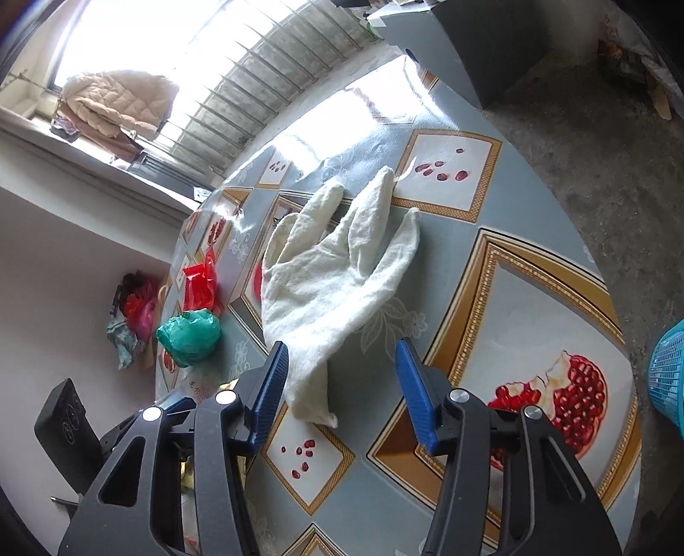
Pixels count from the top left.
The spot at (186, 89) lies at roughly 1441 mm from the camera.
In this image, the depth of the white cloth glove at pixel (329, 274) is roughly 172 mm.
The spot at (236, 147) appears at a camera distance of 2109 mm.
